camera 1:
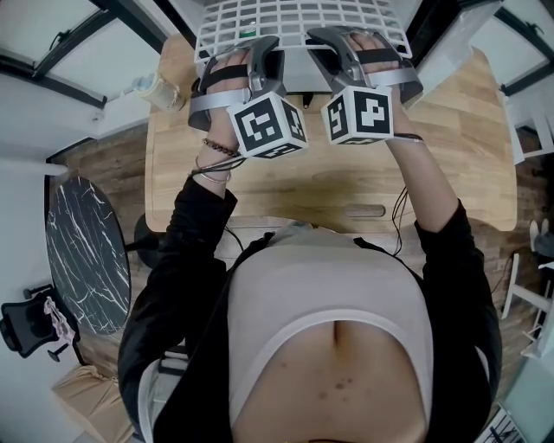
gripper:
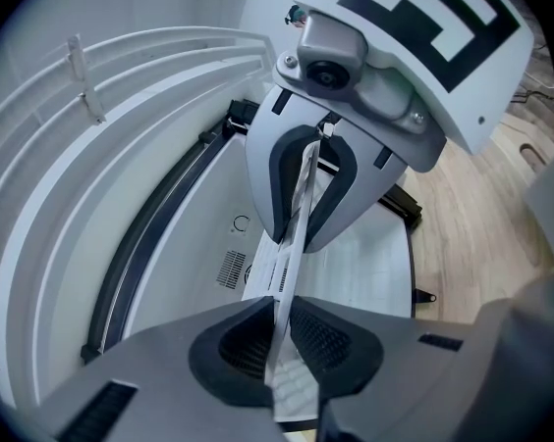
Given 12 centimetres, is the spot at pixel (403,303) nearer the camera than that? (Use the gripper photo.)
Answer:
no
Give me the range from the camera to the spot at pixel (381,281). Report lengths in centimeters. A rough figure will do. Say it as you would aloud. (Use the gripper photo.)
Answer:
twenty-nine centimetres
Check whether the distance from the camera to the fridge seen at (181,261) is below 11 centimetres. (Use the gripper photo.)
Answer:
no
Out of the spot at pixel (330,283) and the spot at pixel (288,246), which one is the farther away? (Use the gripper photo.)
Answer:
the spot at pixel (330,283)
